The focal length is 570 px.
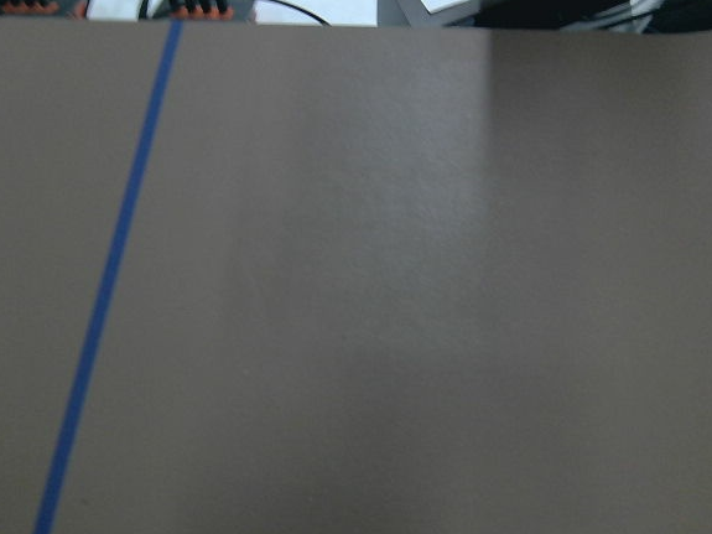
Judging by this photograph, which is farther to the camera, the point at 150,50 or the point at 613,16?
the point at 613,16

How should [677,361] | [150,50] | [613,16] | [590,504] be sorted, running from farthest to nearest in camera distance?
[613,16], [150,50], [677,361], [590,504]

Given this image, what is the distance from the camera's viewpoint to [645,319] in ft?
1.13

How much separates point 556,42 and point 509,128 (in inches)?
3.10

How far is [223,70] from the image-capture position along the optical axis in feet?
1.33

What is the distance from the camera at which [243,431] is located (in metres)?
0.33

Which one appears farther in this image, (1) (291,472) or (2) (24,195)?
(2) (24,195)

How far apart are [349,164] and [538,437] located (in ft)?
0.67

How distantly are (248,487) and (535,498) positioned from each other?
159 millimetres

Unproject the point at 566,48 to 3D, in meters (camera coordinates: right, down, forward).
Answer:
(0.148, -0.153, 0.404)

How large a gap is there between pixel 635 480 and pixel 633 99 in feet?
0.80

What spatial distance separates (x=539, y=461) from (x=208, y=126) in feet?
0.97

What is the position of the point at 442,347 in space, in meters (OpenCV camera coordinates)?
(0.052, 0.048, 0.342)

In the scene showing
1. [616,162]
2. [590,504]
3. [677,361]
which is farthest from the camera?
[616,162]

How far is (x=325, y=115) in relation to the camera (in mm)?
391

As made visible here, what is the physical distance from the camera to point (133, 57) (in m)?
0.41

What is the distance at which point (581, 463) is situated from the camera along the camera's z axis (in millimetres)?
321

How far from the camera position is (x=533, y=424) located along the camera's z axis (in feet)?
1.08

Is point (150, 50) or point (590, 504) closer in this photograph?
point (590, 504)

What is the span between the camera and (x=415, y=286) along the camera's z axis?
354 mm

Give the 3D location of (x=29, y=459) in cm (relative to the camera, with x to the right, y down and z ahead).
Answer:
(-19.0, 11.2, 32.7)

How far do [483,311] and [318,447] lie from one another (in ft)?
0.41

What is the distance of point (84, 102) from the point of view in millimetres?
398
